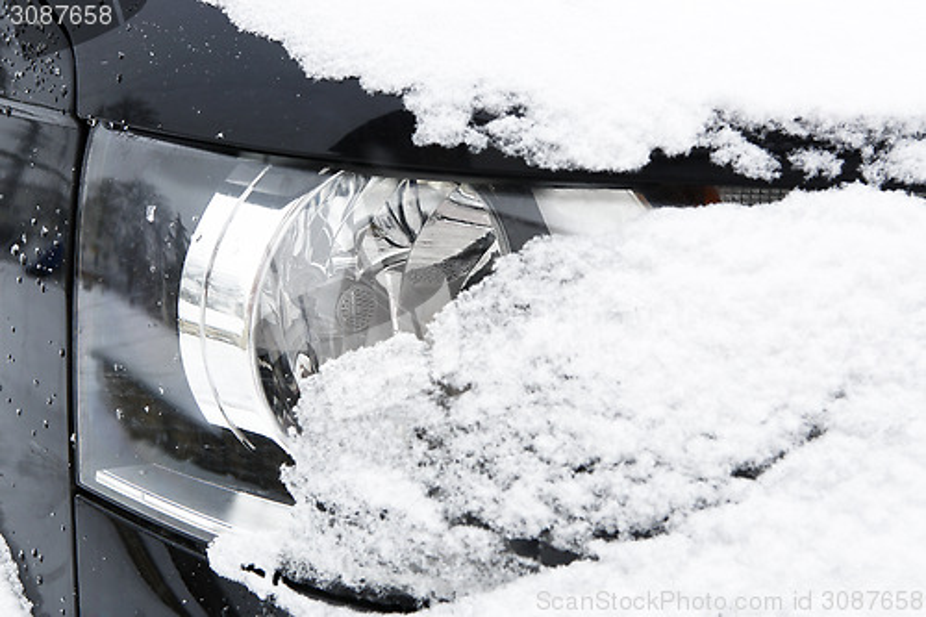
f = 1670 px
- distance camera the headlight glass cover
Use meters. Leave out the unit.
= 1.117
